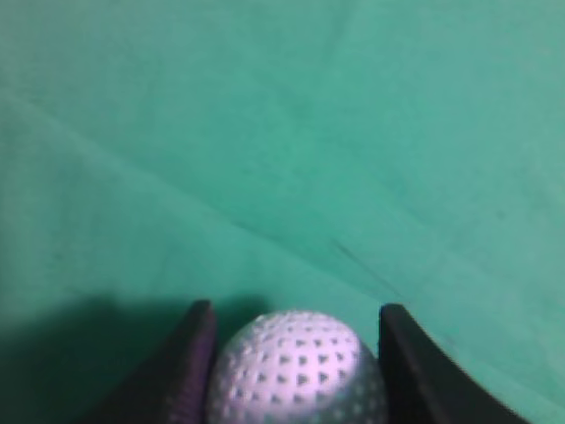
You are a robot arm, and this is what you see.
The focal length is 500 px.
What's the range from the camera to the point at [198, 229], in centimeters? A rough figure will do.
19 centimeters
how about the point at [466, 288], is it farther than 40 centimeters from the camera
no
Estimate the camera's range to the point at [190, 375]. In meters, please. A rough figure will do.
0.09 meters
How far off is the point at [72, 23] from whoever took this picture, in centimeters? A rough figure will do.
19 centimeters
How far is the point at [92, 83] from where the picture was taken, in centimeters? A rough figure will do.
19 centimeters
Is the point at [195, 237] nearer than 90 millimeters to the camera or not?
no
